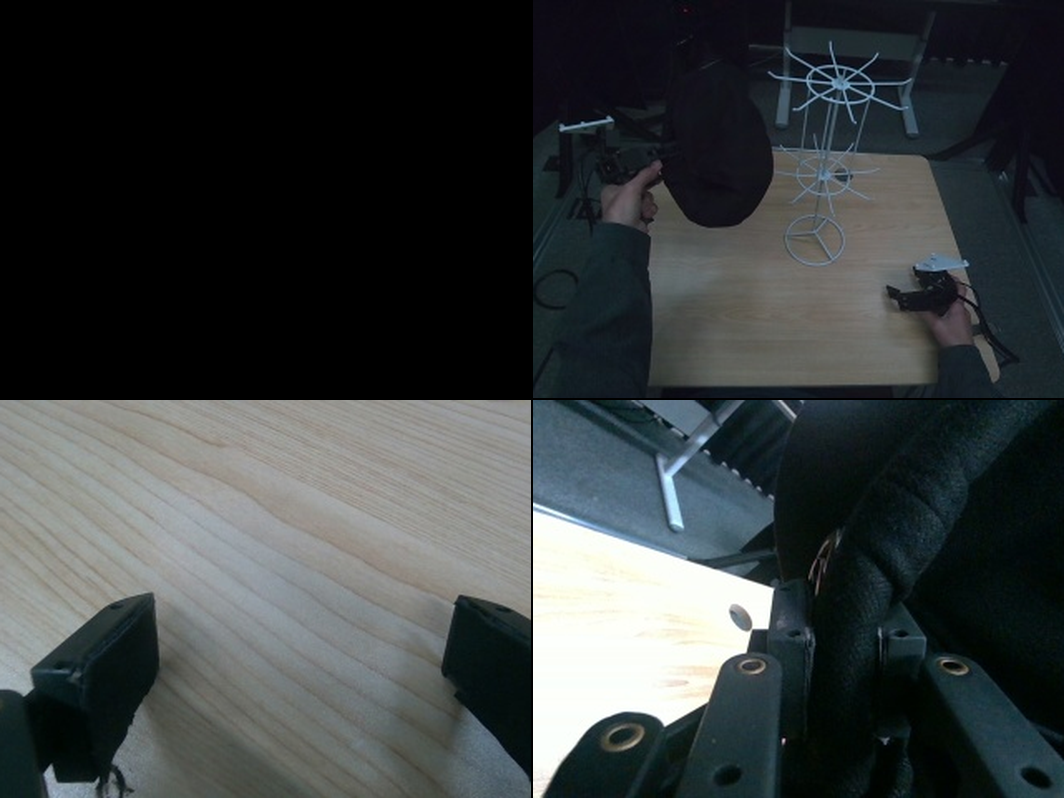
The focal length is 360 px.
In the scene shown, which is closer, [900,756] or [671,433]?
[900,756]

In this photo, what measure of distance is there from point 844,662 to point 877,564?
0.022 m

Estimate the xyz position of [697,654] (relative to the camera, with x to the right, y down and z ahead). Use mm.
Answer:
(-124, 69, 445)

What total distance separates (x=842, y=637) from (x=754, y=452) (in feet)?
7.957

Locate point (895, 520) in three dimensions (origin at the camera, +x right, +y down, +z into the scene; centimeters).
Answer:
(2.1, -1.7, 7.7)

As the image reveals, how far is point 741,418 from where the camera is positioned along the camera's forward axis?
2088 mm

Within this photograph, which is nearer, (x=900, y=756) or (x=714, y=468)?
(x=900, y=756)

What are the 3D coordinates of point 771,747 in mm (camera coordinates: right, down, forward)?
(-4, 22, 53)

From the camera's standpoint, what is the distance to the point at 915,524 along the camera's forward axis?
76mm

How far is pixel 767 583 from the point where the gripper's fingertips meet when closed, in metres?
1.668

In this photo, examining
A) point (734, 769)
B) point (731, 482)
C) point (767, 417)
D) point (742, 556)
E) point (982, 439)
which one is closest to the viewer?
point (734, 769)

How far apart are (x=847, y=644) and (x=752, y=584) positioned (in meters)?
0.583

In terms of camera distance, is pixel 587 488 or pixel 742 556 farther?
pixel 742 556

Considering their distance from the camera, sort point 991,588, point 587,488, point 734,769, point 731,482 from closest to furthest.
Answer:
point 734,769
point 991,588
point 587,488
point 731,482

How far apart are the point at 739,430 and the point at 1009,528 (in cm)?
229.4

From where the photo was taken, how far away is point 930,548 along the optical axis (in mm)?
78

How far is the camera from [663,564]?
0.484m

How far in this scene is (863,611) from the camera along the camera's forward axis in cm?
7.7

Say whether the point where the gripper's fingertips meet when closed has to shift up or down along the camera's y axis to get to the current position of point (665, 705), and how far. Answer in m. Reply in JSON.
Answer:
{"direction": "down", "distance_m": 0.102}

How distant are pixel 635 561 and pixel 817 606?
420 millimetres

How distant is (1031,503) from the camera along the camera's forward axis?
110mm

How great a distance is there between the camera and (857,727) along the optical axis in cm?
7.8

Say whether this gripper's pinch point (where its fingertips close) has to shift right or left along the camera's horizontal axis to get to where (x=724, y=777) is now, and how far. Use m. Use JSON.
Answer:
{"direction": "left", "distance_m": 0.019}

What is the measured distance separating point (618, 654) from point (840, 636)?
0.341 meters

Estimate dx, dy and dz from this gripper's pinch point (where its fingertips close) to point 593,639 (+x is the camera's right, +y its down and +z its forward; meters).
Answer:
(-0.206, 0.032, 0.230)

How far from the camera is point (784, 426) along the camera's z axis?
218.1cm

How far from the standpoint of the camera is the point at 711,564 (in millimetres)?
1564
